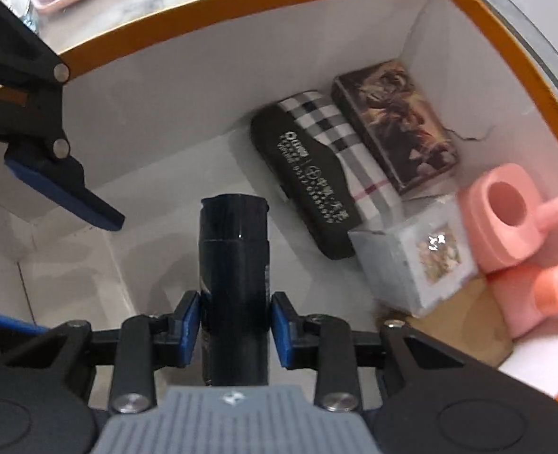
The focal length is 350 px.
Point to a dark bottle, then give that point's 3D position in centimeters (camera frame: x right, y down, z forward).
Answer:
(234, 258), at (-1.6, 1.1, 12.6)

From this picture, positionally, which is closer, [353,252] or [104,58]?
[104,58]

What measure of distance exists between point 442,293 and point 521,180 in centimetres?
7.7

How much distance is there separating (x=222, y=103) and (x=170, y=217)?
72mm

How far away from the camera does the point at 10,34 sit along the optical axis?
0.070 metres

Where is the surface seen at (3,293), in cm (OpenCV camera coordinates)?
(-13.4, 3.5, 13.4)

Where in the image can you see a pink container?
[503, 224]

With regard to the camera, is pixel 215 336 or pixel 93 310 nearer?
pixel 215 336

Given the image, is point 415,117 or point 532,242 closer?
point 532,242

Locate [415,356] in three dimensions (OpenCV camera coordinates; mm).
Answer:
(34, 32, 79)

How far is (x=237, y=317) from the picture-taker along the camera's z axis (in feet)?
0.399

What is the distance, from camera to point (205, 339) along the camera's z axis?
124 millimetres

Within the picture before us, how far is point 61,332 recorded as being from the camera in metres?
0.074

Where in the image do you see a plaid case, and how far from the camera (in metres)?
(318, 177), 0.198 metres

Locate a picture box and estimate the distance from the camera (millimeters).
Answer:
(394, 124), 207 millimeters

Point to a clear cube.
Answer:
[418, 260]

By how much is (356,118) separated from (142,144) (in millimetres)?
129

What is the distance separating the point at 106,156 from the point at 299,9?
126 millimetres

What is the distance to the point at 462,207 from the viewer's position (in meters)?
0.163

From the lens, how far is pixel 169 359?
0.297 ft

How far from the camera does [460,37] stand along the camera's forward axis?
0.530 feet

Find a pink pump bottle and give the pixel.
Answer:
(550, 291)

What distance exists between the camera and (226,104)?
0.627 ft
